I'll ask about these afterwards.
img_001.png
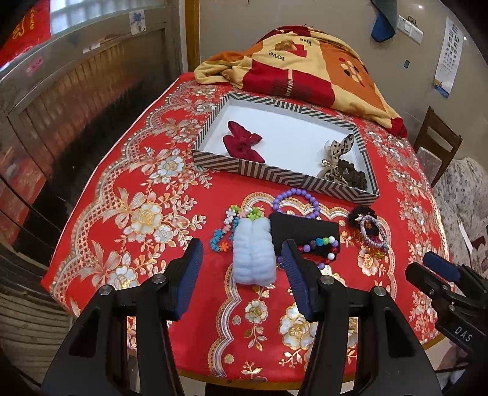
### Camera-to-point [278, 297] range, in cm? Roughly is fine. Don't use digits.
twenty-one centimetres

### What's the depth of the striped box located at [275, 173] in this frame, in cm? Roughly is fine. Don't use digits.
twenty-eight centimetres

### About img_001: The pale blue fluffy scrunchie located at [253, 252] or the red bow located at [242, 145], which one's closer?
the pale blue fluffy scrunchie

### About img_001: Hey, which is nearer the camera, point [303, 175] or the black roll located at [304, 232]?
the black roll located at [304, 232]

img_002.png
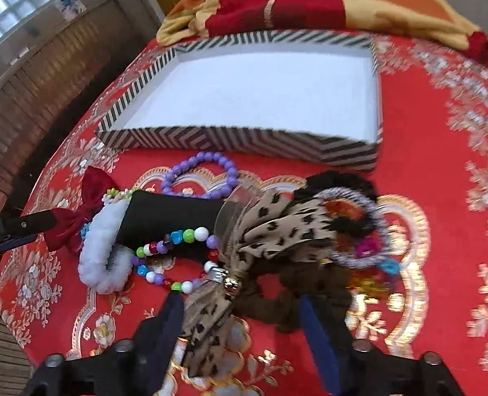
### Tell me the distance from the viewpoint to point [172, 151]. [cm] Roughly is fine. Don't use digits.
twenty-seven centimetres

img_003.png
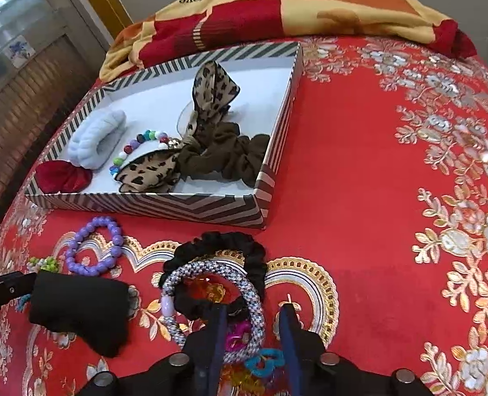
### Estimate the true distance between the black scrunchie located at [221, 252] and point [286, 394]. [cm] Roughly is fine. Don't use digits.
ten centimetres

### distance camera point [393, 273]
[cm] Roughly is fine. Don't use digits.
twelve centimetres

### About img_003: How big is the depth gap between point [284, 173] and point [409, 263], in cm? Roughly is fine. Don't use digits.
six centimetres

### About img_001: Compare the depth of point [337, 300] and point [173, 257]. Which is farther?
point [173, 257]

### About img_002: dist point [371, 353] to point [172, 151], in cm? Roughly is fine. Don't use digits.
twenty-six centimetres

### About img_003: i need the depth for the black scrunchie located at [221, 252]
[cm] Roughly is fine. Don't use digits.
sixteen centimetres

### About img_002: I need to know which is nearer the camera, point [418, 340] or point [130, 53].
point [418, 340]

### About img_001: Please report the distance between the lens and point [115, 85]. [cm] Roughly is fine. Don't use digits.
thirty-seven centimetres

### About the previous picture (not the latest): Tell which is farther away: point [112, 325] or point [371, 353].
point [112, 325]

